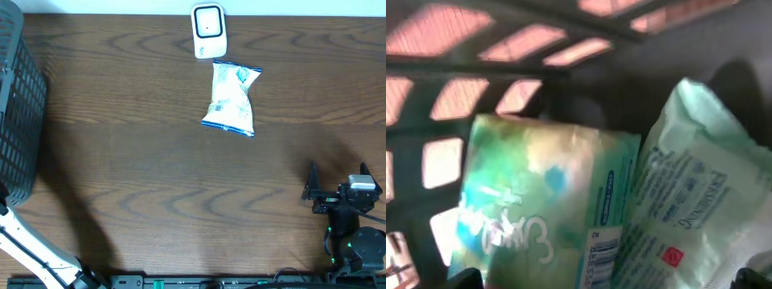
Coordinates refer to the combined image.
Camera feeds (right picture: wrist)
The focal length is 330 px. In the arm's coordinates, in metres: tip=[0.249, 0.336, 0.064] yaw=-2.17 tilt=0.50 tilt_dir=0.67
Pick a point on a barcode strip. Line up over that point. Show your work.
Barcode strip: pixel (600, 266)
Where the gripper would land: (601, 287)
Error right in the picture ≈ 0.002 m
Error up in the picture ≈ 0.010 m
Picture right, in the arm's axes = (cos(yaw), sin(yaw)) = (cos(-2.17), sin(-2.17)) = (-0.564, -0.826)
Picture up, in the arm's axes = (-sin(yaw), cos(yaw)) = (0.826, -0.564)
Move = error right * picture right + error up * picture up = 0.002 * (-0.564, -0.826) + 0.010 * (0.826, -0.564) = (0.007, -0.007) m
Target = tip + move = (0.249, 0.336) + (0.007, -0.007) = (0.256, 0.329) m
Length of the move = sqrt(0.007^2 + (-0.007)^2) = 0.010 m
Lined up already (within 0.02 m)? 0.010 < 0.02, so yes
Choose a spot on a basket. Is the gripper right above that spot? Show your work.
Basket: pixel (389, 120)
Where the gripper would land: (601, 287)
Error right in the picture ≈ -0.052 m
Error up in the picture ≈ 0.047 m
Picture right, in the arm's axes = (cos(yaw), sin(yaw)) = (cos(-2.17), sin(-2.17)) = (-0.564, -0.826)
Picture up, in the arm's axes = (-sin(yaw), cos(yaw)) = (0.826, -0.564)
Move = error right * picture right + error up * picture up = -0.052 * (-0.564, -0.826) + 0.047 * (0.826, -0.564) = (0.068, 0.016) m
Target = tip + move = (0.249, 0.336) + (0.068, 0.016) = (0.317, 0.352) m
Length of the move = sqrt(0.068^2 + 0.016^2) = 0.070 m
Lined up (within 0.02 m)? 0.070 >= 0.02, so no
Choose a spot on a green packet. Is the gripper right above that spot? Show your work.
Green packet: pixel (536, 231)
Where the gripper would land: (601, 287)
Error right in the picture ≈ -0.014 m
Error up in the picture ≈ 0.020 m
Picture right, in the arm's axes = (cos(yaw), sin(yaw)) = (cos(-2.17), sin(-2.17)) = (-0.564, -0.826)
Picture up, in the arm's axes = (-sin(yaw), cos(yaw)) = (0.826, -0.564)
Move = error right * picture right + error up * picture up = -0.014 * (-0.564, -0.826) + 0.020 * (0.826, -0.564) = (0.024, 0.000) m
Target = tip + move = (0.249, 0.336) + (0.024, 0.000) = (0.273, 0.336) m
Length of the move = sqrt(0.024^2 + 0.000^2) = 0.024 m
Lined up (within 0.02 m)? 0.024 >= 0.02, so no
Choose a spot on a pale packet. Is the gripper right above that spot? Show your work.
Pale packet: pixel (704, 211)
Where the gripper would land: (601, 287)
Error right in the picture ≈ 0.024 m
Error up in the picture ≈ 0.024 m
Picture right, in the arm's axes = (cos(yaw), sin(yaw)) = (cos(-2.17), sin(-2.17)) = (-0.564, -0.826)
Picture up, in the arm's axes = (-sin(yaw), cos(yaw)) = (0.826, -0.564)
Move = error right * picture right + error up * picture up = 0.024 * (-0.564, -0.826) + 0.024 * (0.826, -0.564) = (0.006, -0.033) m
Target = tip + move = (0.249, 0.336) + (0.006, -0.033) = (0.255, 0.303) m
Length of the move = sqrt(0.006^2 + (-0.033)^2) = 0.034 m
Lined up (within 0.02 m)? 0.034 >= 0.02, so no
